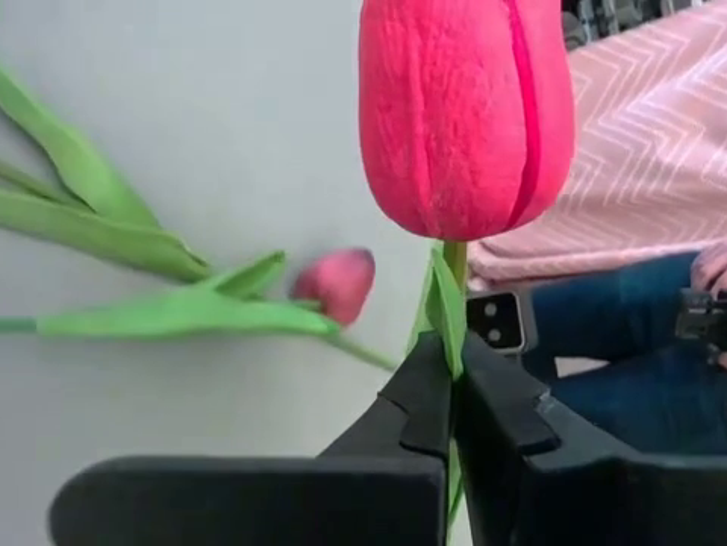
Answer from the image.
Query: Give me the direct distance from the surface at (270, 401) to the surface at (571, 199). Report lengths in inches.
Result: 72.9 inches
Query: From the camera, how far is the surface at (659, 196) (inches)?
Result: 63.8 inches
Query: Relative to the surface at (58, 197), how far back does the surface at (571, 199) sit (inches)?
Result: 65.3 inches
